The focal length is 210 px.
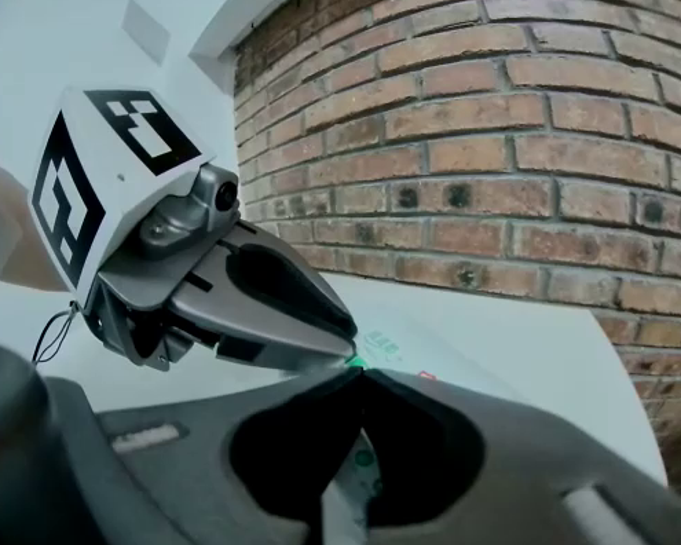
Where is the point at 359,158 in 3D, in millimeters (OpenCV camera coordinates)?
(32, -201, 338)

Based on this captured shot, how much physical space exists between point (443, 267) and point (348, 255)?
18.8cm

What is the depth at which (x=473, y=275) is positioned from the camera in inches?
11.19

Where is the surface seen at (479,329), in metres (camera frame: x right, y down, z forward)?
(0.166, 0.070, 0.215)

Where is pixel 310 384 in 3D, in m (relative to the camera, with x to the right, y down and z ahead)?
(-0.014, 0.049, 0.084)

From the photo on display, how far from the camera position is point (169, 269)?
3.12 inches

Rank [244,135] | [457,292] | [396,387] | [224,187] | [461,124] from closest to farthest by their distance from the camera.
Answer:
[396,387] → [224,187] → [461,124] → [457,292] → [244,135]

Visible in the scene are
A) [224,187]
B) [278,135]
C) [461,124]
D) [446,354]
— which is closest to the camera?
[224,187]

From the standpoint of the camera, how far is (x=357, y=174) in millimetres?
352

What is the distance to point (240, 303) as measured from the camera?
9.4 centimetres

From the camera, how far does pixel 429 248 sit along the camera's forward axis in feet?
1.034

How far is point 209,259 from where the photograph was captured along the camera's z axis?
102mm

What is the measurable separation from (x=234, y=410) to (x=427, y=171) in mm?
341

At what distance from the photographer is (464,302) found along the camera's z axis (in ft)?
0.913

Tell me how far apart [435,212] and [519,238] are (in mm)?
129

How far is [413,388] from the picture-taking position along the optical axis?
0.257 feet

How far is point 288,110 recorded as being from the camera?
39.8 cm

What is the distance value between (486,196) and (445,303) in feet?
0.548

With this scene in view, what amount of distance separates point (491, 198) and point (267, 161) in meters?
0.505

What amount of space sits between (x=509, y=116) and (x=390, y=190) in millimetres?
212

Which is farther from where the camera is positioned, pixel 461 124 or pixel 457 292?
pixel 457 292

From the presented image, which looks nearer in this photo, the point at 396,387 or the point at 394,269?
the point at 396,387

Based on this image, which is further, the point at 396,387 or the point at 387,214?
the point at 387,214
